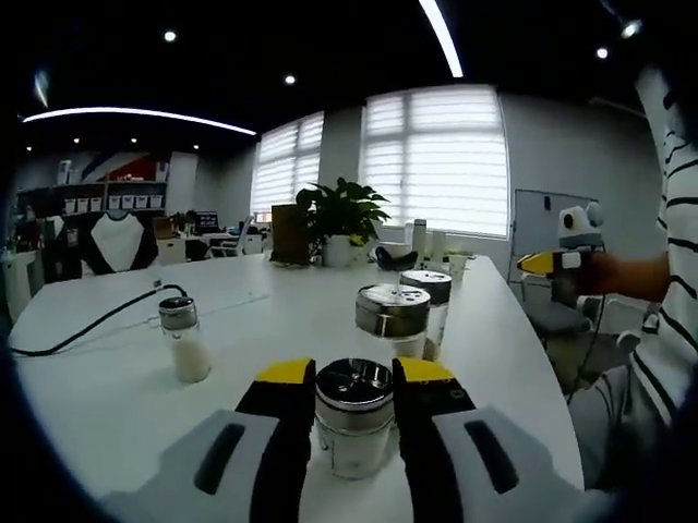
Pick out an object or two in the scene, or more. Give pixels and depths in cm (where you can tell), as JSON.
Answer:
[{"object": "glass seasoning bottle", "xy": [353, 421]}, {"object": "white table", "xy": [273, 300], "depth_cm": 48.0}, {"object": "potted plant", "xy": [343, 217], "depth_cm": 89.1}, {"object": "smaller shaker", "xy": [183, 340], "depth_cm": 17.1}, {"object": "black cable", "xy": [94, 324]}]

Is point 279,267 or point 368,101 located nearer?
point 279,267

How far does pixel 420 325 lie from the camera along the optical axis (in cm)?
14.3

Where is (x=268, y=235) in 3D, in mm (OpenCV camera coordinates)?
(-1303, -344, 3240)

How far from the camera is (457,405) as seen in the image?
0.214 ft

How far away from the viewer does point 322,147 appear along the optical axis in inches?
114.24

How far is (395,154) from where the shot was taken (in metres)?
2.42

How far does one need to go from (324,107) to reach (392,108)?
3.541 feet

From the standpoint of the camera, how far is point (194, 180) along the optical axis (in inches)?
153.86

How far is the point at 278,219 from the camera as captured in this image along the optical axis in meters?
0.94

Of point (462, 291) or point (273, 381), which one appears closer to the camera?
point (273, 381)

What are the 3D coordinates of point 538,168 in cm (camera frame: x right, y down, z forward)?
(178.4, -88.9, 159.2)

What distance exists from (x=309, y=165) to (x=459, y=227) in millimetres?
2258

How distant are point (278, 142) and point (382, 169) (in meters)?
2.14

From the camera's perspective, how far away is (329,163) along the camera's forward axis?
285.2 cm

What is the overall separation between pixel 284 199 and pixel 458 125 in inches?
107.28

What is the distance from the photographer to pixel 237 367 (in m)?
0.23

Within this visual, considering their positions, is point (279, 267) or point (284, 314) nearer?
point (284, 314)
